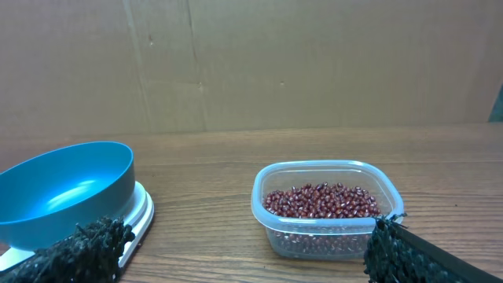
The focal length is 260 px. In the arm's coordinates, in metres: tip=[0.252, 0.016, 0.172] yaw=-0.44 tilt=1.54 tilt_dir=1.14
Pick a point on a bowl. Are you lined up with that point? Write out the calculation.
Bowl: pixel (67, 189)
Where the gripper would land, going straight down: below the picture
Gap right in the picture ~ -0.279 m
Gap up in the picture ~ 0.229 m
Picture right, in the arm's axes = (cos(yaw), sin(yaw)) = (cos(-0.44), sin(-0.44)) = (0.905, -0.426)
Picture up, in the arm's axes = (-sin(yaw), cos(yaw)) = (0.426, 0.905)
Move = gap right * picture right + gap up * picture up = -0.279 * (0.905, -0.426) + 0.229 * (0.426, 0.905) = (-0.155, 0.326) m
Target = tip + move = (0.252, 0.016) + (-0.155, 0.326) = (0.097, 0.342) m
Length of the move = sqrt((-0.155)**2 + 0.326**2) = 0.361 m
Lined up (within 0.02 m)? 0.361 >= 0.02, so no
